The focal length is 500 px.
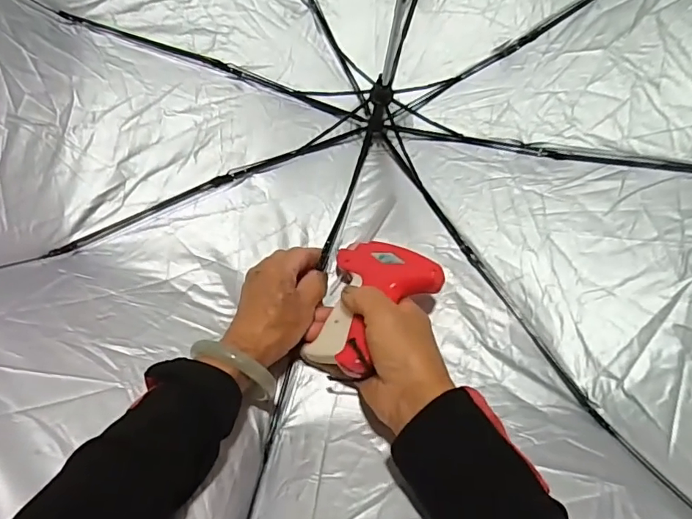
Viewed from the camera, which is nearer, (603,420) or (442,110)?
(603,420)

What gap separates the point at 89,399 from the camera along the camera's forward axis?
355 mm

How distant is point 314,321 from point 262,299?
57mm

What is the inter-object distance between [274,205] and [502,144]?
0.235m

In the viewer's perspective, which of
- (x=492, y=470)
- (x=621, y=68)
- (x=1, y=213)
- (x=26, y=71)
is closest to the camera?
(x=492, y=470)

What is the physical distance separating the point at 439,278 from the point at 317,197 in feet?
0.521

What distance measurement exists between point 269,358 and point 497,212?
263mm

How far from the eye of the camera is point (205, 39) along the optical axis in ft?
1.690

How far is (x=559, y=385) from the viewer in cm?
42.8

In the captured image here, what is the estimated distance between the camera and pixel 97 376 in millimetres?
367

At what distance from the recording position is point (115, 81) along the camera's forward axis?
0.483 m

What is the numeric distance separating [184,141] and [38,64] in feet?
0.504

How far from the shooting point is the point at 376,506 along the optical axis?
35.8cm

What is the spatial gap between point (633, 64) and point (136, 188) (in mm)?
490

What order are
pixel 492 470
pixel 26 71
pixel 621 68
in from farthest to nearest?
pixel 621 68, pixel 26 71, pixel 492 470

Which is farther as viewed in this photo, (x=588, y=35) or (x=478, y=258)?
(x=588, y=35)

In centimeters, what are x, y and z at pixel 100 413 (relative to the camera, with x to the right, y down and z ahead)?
(-18.1, 11.4, 35.2)

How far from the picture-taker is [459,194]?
1.648ft

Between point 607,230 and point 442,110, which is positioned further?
point 442,110

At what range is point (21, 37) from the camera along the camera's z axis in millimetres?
449

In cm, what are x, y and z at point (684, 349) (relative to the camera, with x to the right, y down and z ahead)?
(25.6, 6.8, 41.3)

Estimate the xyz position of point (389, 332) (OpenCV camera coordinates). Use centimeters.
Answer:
(2.9, 5.2, 35.7)

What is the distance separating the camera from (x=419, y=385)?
0.338 metres
